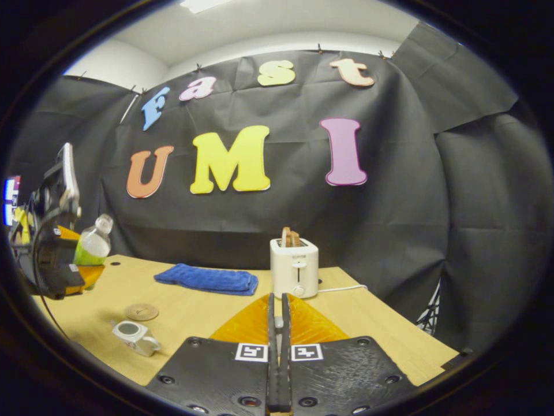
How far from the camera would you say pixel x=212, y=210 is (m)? It's about 0.721 metres away.
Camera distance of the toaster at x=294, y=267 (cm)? About 44.7 centimetres from the camera.
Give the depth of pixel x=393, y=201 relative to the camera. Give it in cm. Somewhere near 57.4 centimetres.
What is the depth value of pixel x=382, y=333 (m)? Approximately 0.240 metres.
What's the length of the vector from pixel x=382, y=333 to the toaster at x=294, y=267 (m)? 0.285 metres or so.
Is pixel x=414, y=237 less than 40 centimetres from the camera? Nope.
